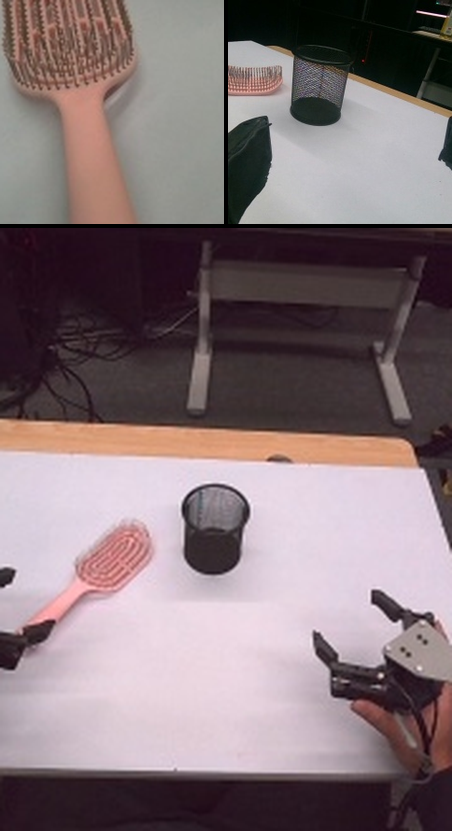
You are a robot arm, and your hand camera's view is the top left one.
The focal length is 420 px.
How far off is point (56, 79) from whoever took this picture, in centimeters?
That's 21.5 centimeters.
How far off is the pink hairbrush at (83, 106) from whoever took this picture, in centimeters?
That's 20.0 centimeters.
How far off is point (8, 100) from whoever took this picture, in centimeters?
That's 23.3 centimeters.
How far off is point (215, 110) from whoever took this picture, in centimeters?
That's 21.7 centimeters.
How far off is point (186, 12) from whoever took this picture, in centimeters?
That's 26.5 centimeters.
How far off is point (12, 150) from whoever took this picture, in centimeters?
That's 21.3 centimeters.
